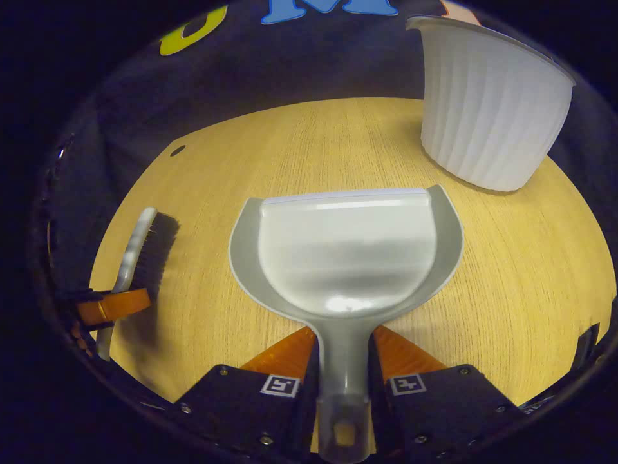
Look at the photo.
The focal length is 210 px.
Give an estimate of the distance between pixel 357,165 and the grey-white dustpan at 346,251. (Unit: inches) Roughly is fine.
~6 inches
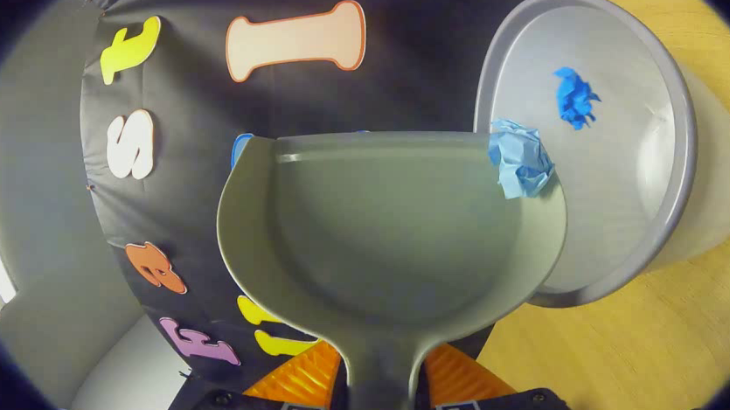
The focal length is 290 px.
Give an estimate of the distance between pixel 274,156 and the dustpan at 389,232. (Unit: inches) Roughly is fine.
~4 inches
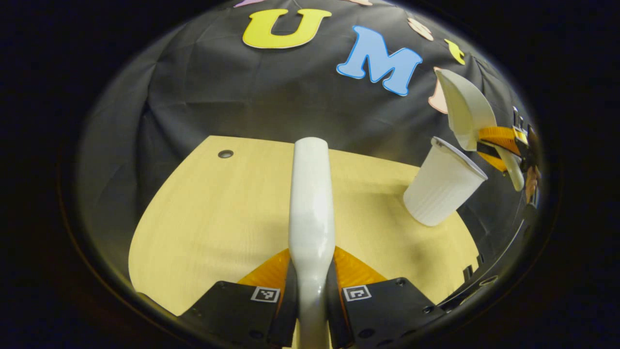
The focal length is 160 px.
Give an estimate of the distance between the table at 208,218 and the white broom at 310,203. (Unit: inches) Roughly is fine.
~12 inches
